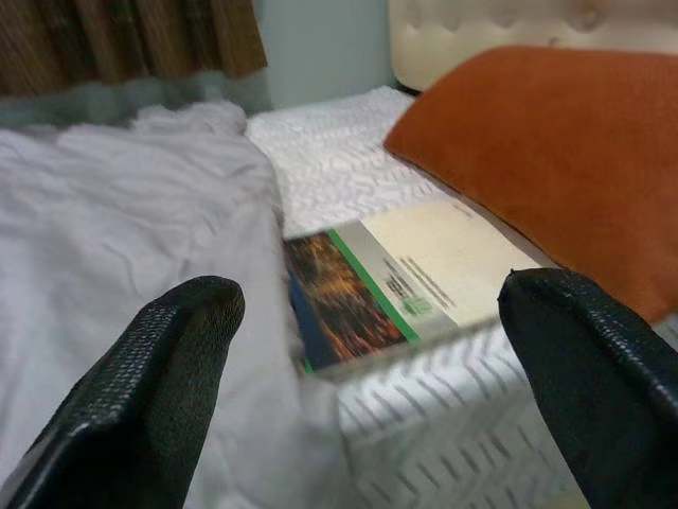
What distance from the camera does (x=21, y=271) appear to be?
42.7cm

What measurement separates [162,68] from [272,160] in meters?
0.387

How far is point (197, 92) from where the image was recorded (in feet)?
3.335

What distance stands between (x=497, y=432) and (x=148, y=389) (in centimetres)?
32.9

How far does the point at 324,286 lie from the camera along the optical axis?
1.283ft

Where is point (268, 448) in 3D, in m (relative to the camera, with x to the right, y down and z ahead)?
(-0.039, 0.107, 0.232)

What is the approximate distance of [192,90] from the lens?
3.322 ft

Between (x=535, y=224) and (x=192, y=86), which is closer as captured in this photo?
(x=535, y=224)

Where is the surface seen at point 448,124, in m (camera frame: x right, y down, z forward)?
(0.141, -0.167, 0.555)

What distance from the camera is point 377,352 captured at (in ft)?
1.029

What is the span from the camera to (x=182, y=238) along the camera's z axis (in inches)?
18.07

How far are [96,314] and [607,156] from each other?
0.436m

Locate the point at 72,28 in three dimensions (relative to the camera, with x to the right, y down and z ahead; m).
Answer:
(-0.555, -0.465, 0.878)

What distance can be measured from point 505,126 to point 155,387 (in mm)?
476

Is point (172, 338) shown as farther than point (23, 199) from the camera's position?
No

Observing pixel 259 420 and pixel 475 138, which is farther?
pixel 475 138

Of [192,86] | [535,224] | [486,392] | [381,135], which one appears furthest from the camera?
[192,86]

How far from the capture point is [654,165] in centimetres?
32.3

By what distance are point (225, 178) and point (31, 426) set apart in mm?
412

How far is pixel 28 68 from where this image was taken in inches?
32.74

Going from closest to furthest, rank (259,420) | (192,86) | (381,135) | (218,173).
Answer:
1. (259,420)
2. (218,173)
3. (381,135)
4. (192,86)

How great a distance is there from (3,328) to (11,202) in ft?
1.279

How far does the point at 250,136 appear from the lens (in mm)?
891
